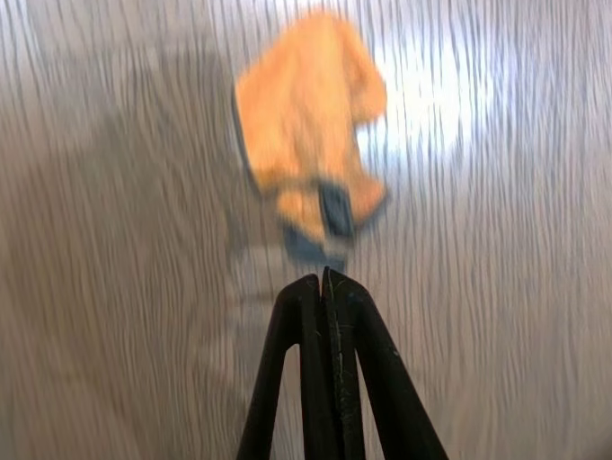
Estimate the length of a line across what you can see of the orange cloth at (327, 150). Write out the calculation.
Physical size ~ 13.9 cm
Endpoints: (276, 42), (362, 221)
Apparent size = sqrt((362 - 276)**2 + (221 - 42)**2) = 199 px
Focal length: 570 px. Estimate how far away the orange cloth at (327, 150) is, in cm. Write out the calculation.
Depth = focal length * physical size / apparent size = 570 * 13.9 / 199 = 39.8 cm
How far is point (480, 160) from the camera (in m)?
0.423
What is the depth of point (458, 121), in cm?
41.4
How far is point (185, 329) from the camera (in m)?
0.476
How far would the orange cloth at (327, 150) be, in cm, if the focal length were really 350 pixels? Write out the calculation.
Depth = focal length * physical size / apparent size = 350 * 13.9 / 199 = 24.4 cm
